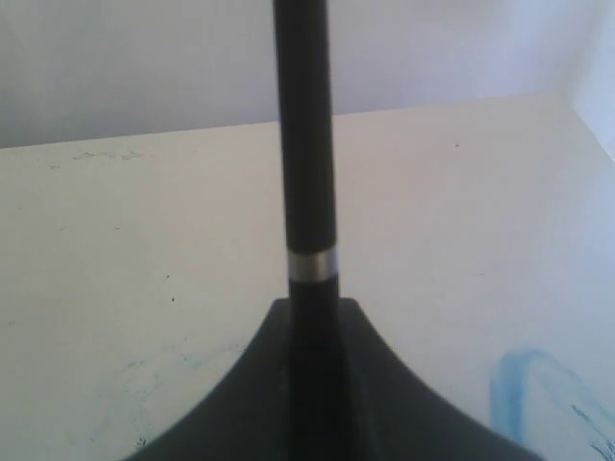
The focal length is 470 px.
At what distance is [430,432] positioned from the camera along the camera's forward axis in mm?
67

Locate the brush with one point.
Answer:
(305, 143)

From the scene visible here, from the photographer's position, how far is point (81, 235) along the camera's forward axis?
0.40 m

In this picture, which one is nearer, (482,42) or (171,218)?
(171,218)

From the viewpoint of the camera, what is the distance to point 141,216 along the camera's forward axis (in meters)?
0.41

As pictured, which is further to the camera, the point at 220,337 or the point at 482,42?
the point at 482,42

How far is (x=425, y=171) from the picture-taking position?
0.43m

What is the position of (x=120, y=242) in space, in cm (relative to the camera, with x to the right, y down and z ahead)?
(-15.4, 2.6, 39.4)

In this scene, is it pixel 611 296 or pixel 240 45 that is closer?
pixel 611 296

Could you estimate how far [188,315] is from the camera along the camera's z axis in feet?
1.11

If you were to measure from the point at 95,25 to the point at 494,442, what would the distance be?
1.714ft

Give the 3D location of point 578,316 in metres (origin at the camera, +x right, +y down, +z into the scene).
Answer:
(0.181, 0.071, 0.318)

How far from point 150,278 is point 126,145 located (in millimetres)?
184

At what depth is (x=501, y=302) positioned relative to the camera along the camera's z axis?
330 millimetres

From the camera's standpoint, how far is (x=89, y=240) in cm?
39.8

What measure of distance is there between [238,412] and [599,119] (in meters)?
0.66

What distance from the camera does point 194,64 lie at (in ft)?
1.69

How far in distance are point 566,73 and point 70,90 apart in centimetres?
56.1
